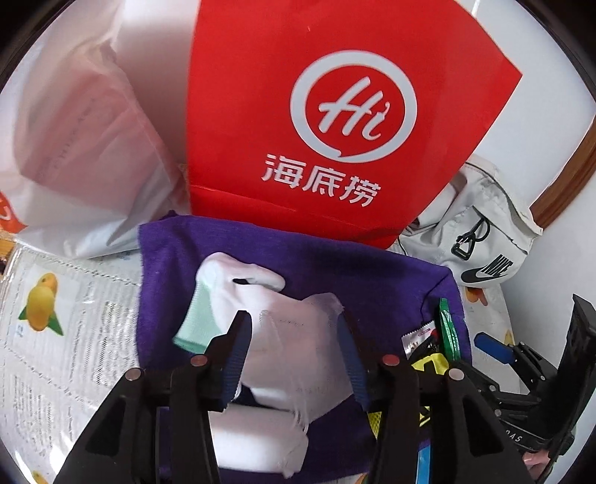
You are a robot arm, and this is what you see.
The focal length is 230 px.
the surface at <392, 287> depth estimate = 9.9 inches
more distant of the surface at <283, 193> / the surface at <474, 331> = The surface at <474, 331>
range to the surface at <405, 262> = 9.6 inches
